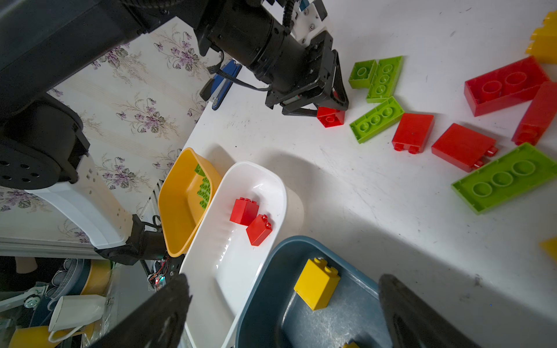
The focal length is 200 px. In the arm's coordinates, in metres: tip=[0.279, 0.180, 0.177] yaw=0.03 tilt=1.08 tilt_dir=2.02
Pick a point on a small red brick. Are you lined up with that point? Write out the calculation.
Small red brick: pixel (330, 117)
Going straight down, the gripper lands at: (353, 280)
Offset right in the image ≈ -0.013 m
Offset up in the image ≈ 0.208 m
Image right, in the arm's axes = (cos(yaw), sin(yaw)) = (cos(0.03), sin(0.03)) = (1.000, 0.030)
Image up, in the arm's axes = (-sin(yaw), cos(yaw)) = (-0.030, 1.000)
Move = offset right · image right + offset up · image up = -0.013 · (1.000, 0.030) + 0.208 · (-0.030, 1.000) = (-0.019, 0.208) m
New position = tip + move = (0.279, 0.180) + (-0.019, 0.208) = (0.260, 0.388) m
Distance to move = √((-0.019)² + 0.208²) = 0.209 m
Lined up (within 0.02 m)? 0.209 ≥ 0.02, so no
